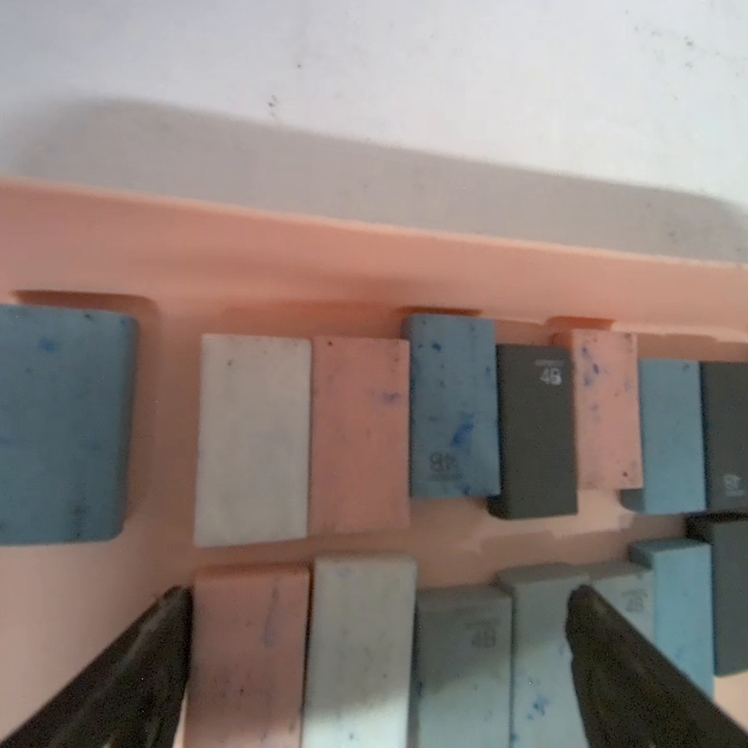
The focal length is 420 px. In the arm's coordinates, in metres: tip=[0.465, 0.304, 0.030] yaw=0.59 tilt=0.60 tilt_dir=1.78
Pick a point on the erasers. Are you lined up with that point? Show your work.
Erasers: at (254, 441)
Going straight down, the gripper lands at: (378, 598)
Error right in the picture ~ -0.030 m
Error up in the picture ~ 0.034 m
Picture right, in the arm's axes = (cos(yaw), sin(yaw)) = (cos(0.59), sin(0.59)) = (0.831, 0.556)
Picture up, in the arm's axes = (-sin(yaw), cos(yaw)) = (-0.556, 0.831)
Move = error right * picture right + error up * picture up = -0.030 * (0.831, 0.556) + 0.034 * (-0.556, 0.831) = (-0.044, 0.012) m
Goal = tip + move = (0.465, 0.304) + (-0.044, 0.012) = (0.421, 0.316) m
Distance to move = sqrt((-0.044)**2 + 0.012**2) = 0.046 m
Lined up (within 0.02 m)? 0.046 >= 0.02, so no
